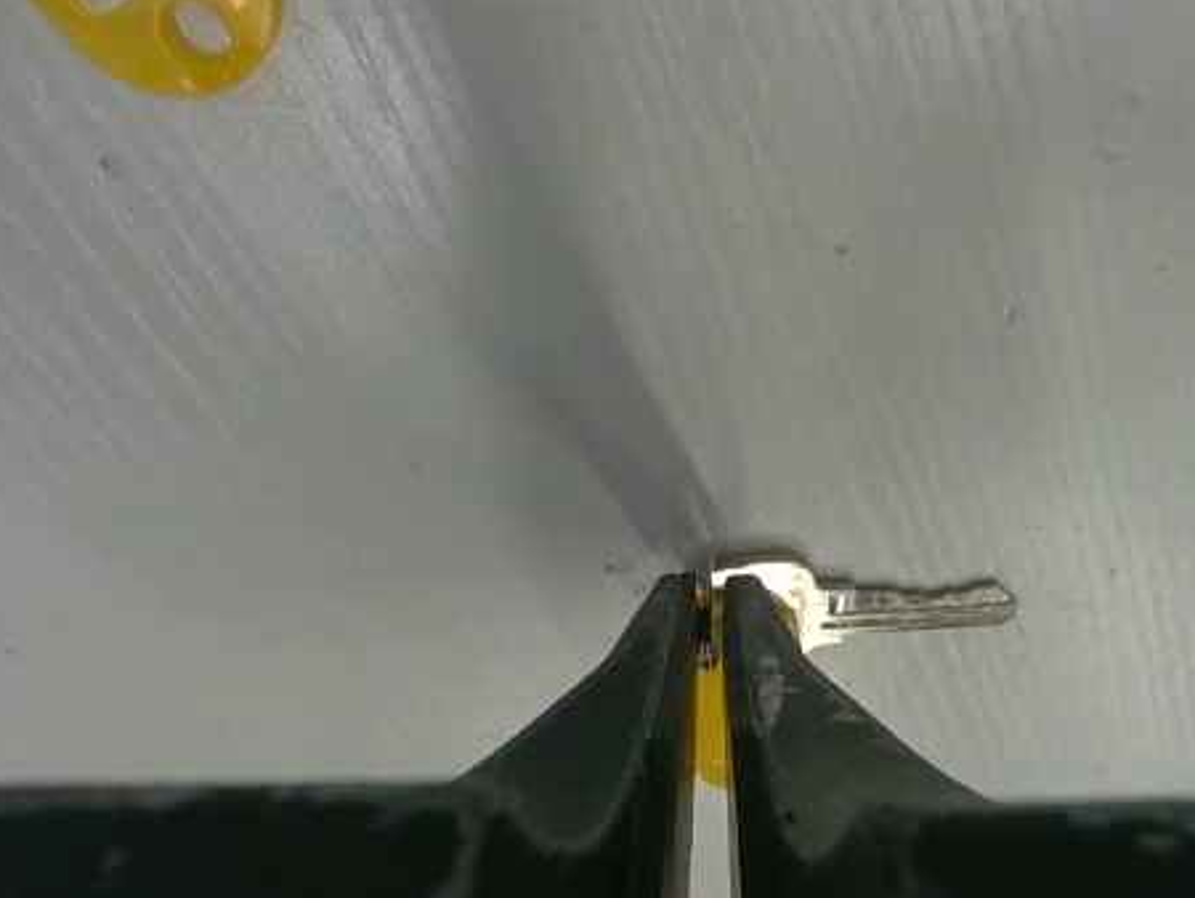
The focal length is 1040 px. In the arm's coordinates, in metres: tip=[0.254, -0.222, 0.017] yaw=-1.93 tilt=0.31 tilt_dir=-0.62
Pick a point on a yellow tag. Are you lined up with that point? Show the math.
Yellow tag: at (136, 38)
Spot straight below the gripper: (703, 568)
Offset right in the picture ≈ -0.057 m
Offset up in the picture ≈ 0.077 m
Picture right, in the arm's axes = (cos(yaw), sin(yaw)) = (cos(-1.93), sin(-1.93)) = (-0.352, -0.936)
Picture up, in the arm's axes = (-sin(yaw), cos(yaw)) = (0.936, -0.352)
Move = offset right × picture right + offset up × picture up = -0.057 × (-0.352, -0.936) + 0.077 × (0.936, -0.352) = (0.092, 0.026) m
Target = tip + move = (0.254, -0.222) + (0.092, 0.026) = (0.346, -0.196) m
Length of the move = √(0.092² + 0.026²) = 0.096 m
Lined up (within 0.02 m)? 0.096 ≥ 0.02, so no
